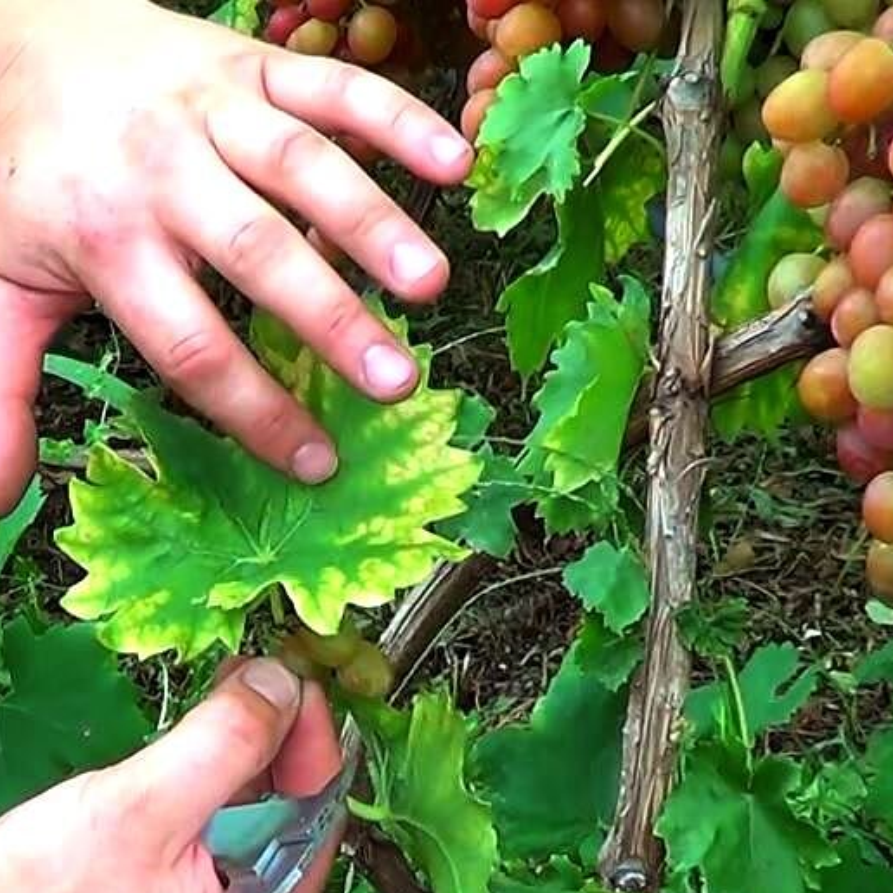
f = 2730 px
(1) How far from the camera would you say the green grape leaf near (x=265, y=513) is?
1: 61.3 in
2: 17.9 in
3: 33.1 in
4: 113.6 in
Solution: 3
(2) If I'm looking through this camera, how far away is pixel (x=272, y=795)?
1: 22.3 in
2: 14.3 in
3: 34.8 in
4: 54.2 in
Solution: 3
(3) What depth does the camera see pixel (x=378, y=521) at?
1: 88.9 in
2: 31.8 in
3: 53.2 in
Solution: 2
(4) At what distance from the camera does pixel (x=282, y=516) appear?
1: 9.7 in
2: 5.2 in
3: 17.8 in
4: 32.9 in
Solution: 4
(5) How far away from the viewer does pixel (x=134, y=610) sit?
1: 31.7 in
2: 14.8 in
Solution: 1
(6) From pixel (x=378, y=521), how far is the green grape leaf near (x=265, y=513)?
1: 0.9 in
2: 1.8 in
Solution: 2
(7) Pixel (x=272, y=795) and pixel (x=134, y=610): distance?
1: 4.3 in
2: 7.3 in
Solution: 1
